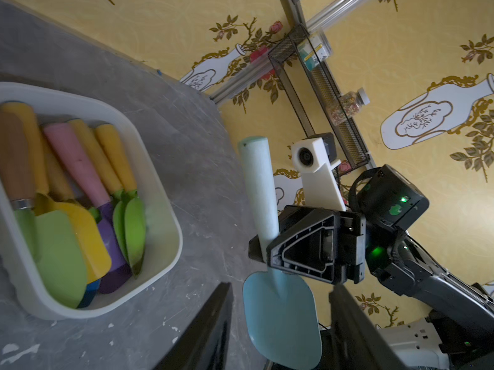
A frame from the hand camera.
Prompt: how far the shovel at 281,314 from gripper fingers
Measure in cm.
Response: 11.9 cm.

Prompt: how far the storage box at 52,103 from gripper fingers
Measure in cm.
Response: 34.0 cm.

